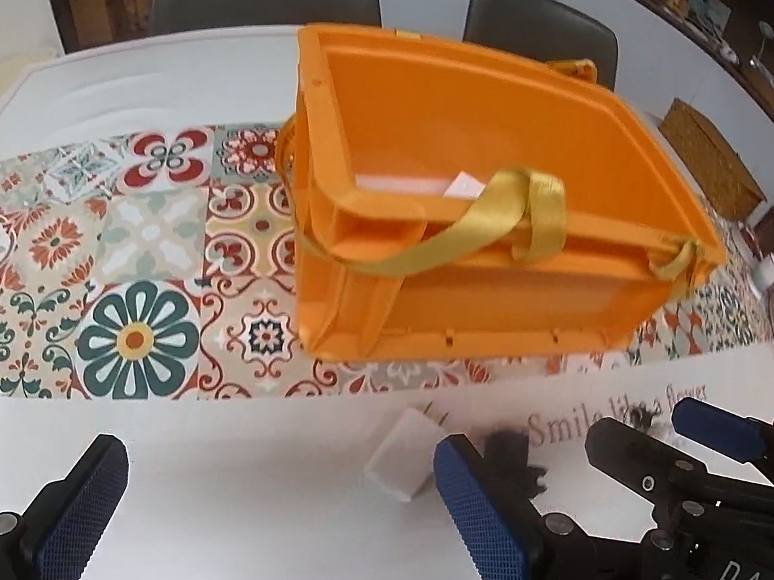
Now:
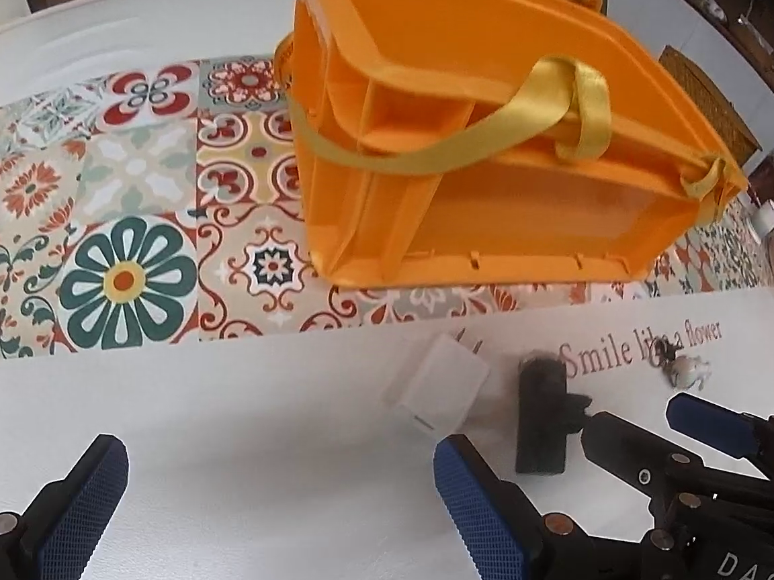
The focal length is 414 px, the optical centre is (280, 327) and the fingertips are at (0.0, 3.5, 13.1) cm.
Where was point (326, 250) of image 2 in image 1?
[312, 325]
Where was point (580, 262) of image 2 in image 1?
[556, 336]
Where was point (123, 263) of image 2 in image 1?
[135, 323]
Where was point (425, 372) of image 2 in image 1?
[391, 440]
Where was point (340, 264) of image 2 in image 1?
[324, 338]
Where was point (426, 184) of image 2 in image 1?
[392, 282]
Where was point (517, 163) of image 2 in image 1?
[475, 264]
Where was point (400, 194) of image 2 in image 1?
[373, 285]
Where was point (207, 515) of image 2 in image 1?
[197, 543]
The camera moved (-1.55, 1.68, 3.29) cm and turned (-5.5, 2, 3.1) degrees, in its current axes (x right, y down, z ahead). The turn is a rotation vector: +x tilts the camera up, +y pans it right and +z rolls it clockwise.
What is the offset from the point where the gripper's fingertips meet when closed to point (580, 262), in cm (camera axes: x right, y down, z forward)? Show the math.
Same point in image 1: (556, 336)
Lens distortion: too large to triangulate
Depth by eye ~ 24.0 cm
Right of the camera ~ 21.8 cm
Down from the camera ~ -4.7 cm
From the fingertips = (right, down, depth) - fingertips = (21.8, -4.7, 24.0) - (0.0, 3.5, 13.1) = (21.8, -8.2, 10.9) cm
If I closed now, would that point be between the fingertips? no
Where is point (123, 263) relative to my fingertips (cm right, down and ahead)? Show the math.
Same point in image 1: (135, 323)
Lens distortion: too large to triangulate
Depth by eye ~ 24.7 cm
Right of the camera ~ -10.0 cm
Down from the camera ~ -4.0 cm
From the fingertips = (right, down, depth) - fingertips = (-10.0, -4.0, 24.7) - (0.0, 3.5, 13.1) = (-10.0, -7.5, 11.6) cm
If I closed now, would that point be between the fingertips? no
